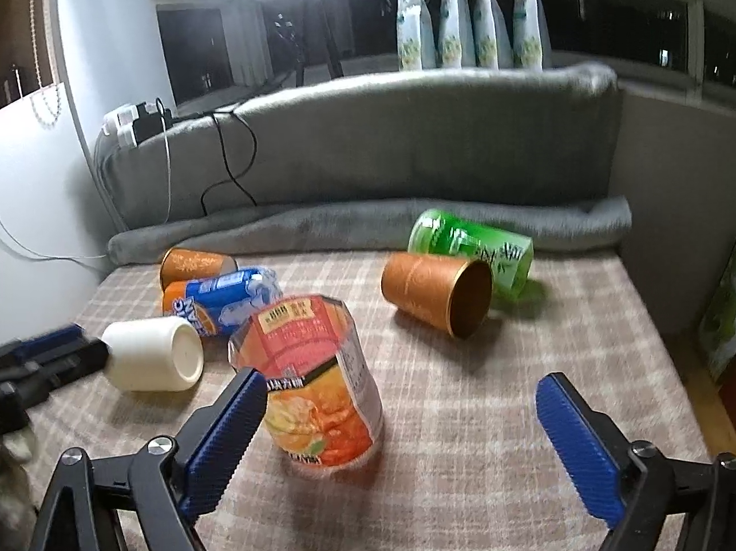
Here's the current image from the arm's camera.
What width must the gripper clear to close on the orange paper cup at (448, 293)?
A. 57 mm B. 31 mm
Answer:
A.
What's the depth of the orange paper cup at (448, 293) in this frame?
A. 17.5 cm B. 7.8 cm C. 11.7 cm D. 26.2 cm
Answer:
D.
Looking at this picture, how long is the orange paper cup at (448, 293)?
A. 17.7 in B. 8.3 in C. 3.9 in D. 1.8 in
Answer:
C.
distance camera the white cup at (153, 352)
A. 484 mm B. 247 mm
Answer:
B.
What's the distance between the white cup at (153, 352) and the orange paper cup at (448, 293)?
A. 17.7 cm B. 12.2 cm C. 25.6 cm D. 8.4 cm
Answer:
C.
